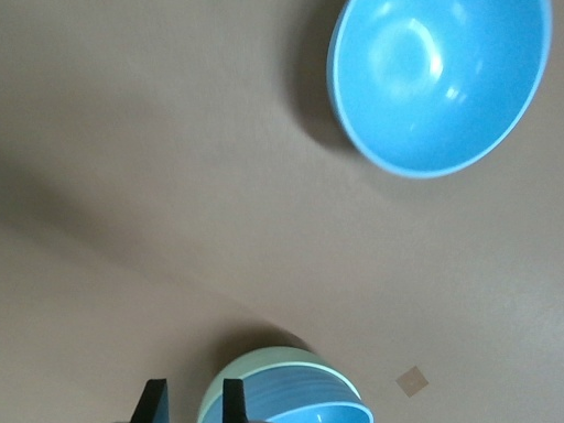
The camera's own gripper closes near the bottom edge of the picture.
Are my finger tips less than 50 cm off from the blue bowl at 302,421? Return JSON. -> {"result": true}
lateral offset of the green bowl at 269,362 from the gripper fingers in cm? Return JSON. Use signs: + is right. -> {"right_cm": 4.4}
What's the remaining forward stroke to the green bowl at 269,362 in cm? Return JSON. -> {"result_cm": 14.2}
